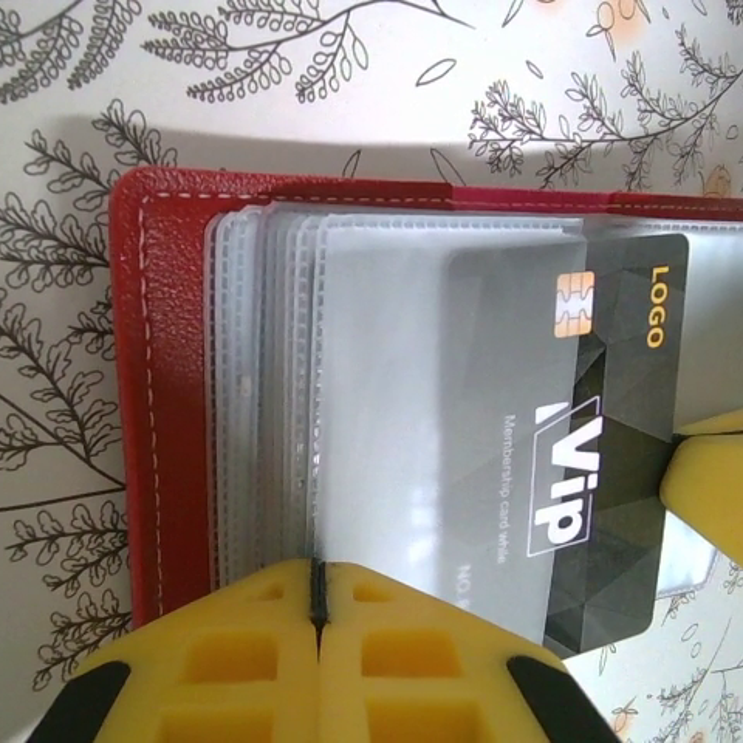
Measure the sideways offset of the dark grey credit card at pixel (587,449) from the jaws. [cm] 5.0 centimeters right.
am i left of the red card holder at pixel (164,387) No.
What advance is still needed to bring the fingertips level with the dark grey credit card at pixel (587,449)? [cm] 2.4 centimeters.
